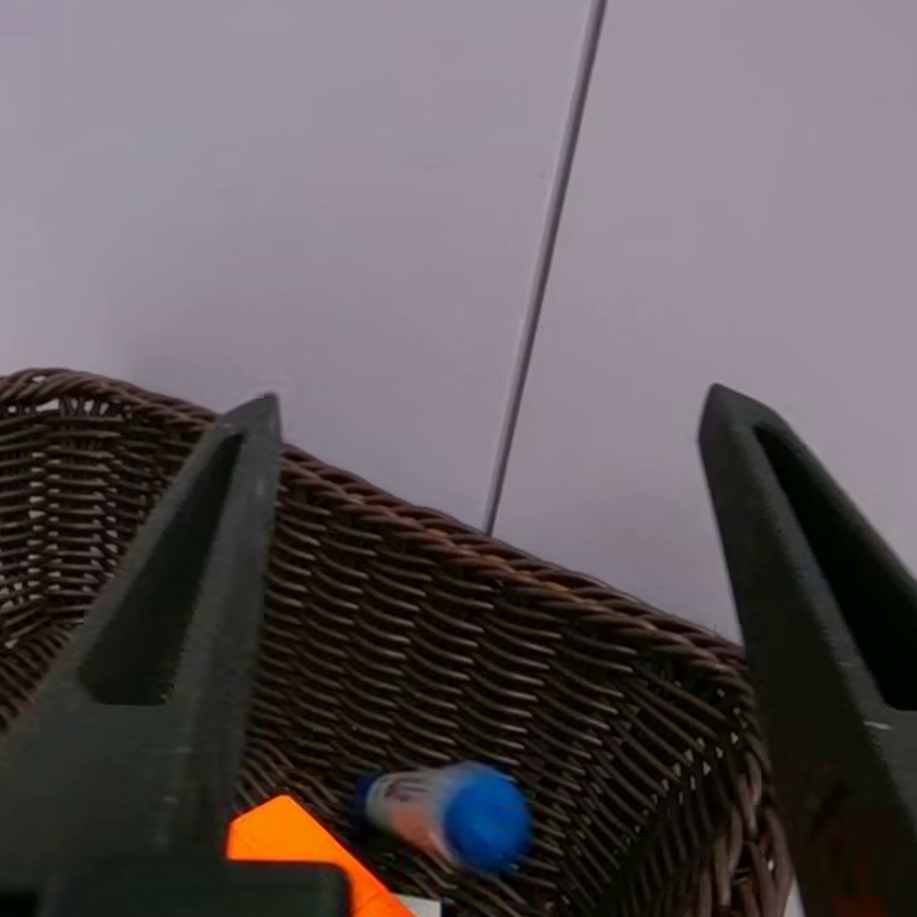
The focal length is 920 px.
Query: How wide is the marker, so I know how far to open the claw?
Result: 0.029 meters
Query: Depth of the marker from the viewer?
Result: 0.258 meters
